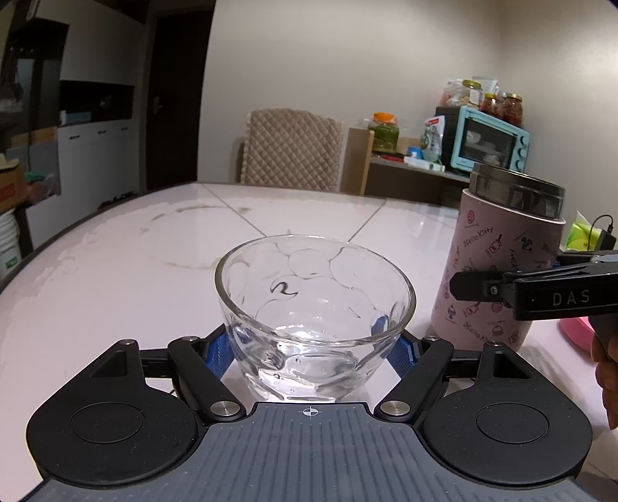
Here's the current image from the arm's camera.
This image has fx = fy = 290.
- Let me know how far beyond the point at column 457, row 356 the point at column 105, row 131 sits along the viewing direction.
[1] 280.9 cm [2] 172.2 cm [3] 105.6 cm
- [2]
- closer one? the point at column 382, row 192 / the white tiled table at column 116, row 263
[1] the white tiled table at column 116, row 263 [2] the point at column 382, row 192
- [1]
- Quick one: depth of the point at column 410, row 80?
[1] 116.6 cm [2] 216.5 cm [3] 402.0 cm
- [1]
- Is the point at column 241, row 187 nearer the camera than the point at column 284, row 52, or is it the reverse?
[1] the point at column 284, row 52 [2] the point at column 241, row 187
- [2]
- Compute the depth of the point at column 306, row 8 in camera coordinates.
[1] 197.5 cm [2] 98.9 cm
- [2]
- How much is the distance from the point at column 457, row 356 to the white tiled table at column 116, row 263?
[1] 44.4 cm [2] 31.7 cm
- [2]
